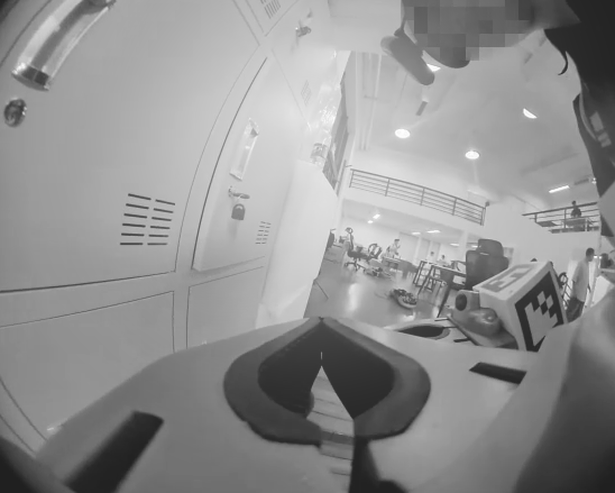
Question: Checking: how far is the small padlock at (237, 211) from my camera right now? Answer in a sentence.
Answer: I'd estimate 26.1 cm.

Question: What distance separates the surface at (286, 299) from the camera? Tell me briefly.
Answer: Maybe 61.8 cm.

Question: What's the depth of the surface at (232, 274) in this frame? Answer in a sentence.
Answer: It's roughly 36.9 cm from the lens.

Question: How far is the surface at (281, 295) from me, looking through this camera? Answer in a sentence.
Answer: It's about 55.7 cm away.

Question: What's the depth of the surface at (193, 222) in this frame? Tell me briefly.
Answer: Estimated at 23.4 cm.

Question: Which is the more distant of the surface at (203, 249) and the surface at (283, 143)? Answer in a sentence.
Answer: The more distant is the surface at (283, 143).

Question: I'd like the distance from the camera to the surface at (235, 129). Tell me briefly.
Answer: 23.9 cm from the camera.

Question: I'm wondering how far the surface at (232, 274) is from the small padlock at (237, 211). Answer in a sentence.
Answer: The distance is about 17.0 cm.

